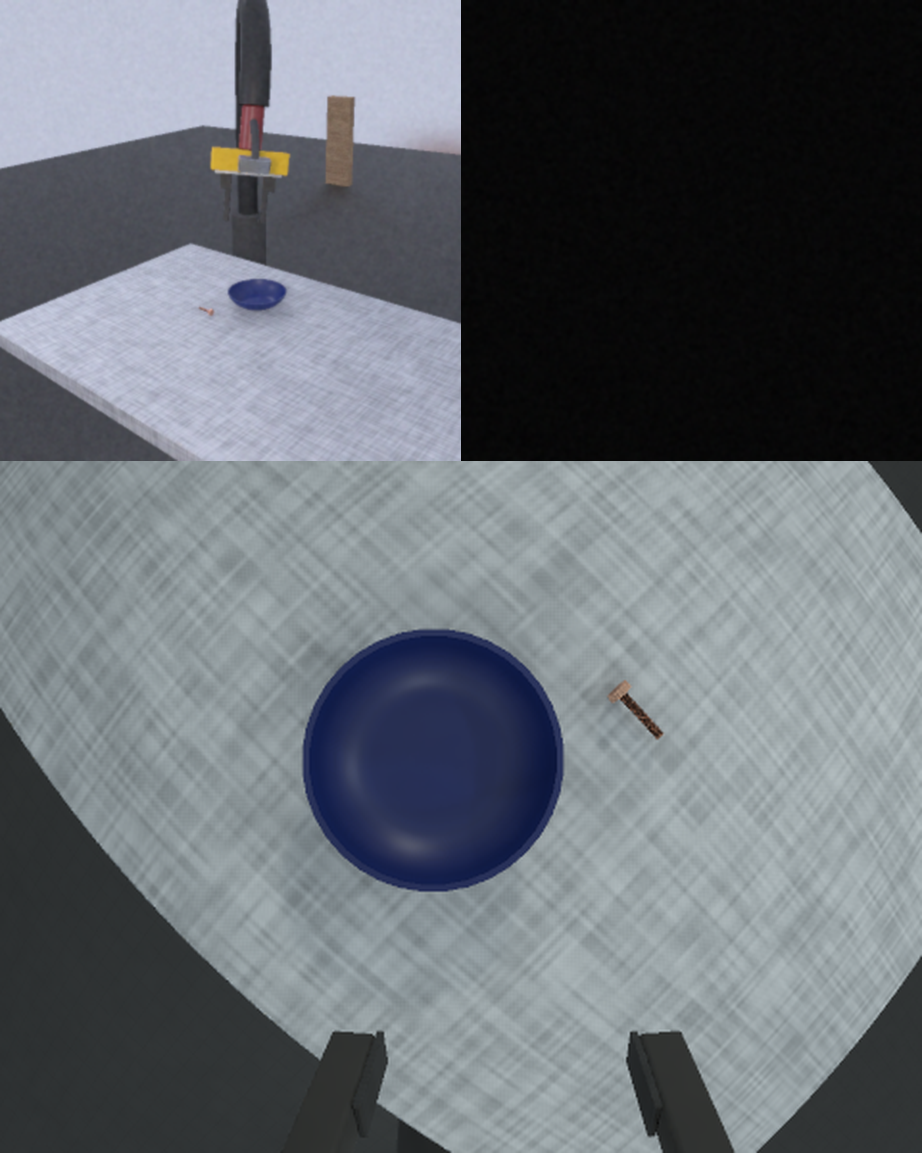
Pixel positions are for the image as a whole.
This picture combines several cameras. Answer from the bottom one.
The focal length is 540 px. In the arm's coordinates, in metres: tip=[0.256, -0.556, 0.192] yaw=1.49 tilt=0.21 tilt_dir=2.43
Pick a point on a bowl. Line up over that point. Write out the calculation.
Bowl: at (433, 760)
Spot straight below the gripper: (469, 901)
Offset right in the image ≈ -0.016 m
Offset up in the image ≈ 0.065 m
Image right, in the arm's axes = (cos(yaw), sin(yaw)) = (cos(1.49), sin(1.49)) = (0.081, 0.997)
Image up, in the arm's axes = (-sin(yaw), cos(yaw)) = (-0.997, 0.081)
Move = offset right * image right + offset up * image up = -0.016 * (0.081, 0.997) + 0.065 * (-0.997, 0.081) = (-0.066, -0.011) m
Target = tip + move = (0.256, -0.556) + (-0.066, -0.011) = (0.190, -0.567) m
Length of the move = sqrt((-0.066)^2 + (-0.011)^2) = 0.067 m
Lined up before moving (within 0.02 m)? 0.067 >= 0.02, so no
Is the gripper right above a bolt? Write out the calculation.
Bolt: at (634, 708)
Spot straight below the gripper: (469, 901)
Offset right in the image ≈ 0.076 m
Offset up in the image ≈ 0.089 m
Image right, in the arm's axes = (cos(yaw), sin(yaw)) = (cos(1.49), sin(1.49)) = (0.081, 0.997)
Image up, in the arm's axes = (-sin(yaw), cos(yaw)) = (-0.997, 0.081)
Move = offset right * image right + offset up * image up = 0.076 * (0.081, 0.997) + 0.089 * (-0.997, 0.081) = (-0.083, 0.083) m
Target = tip + move = (0.256, -0.556) + (-0.083, 0.083) = (0.173, -0.473) m
Length of the move = sqrt((-0.083)^2 + 0.083^2) = 0.117 m
Lined up (within 0.02 m)? 0.117 >= 0.02, so no
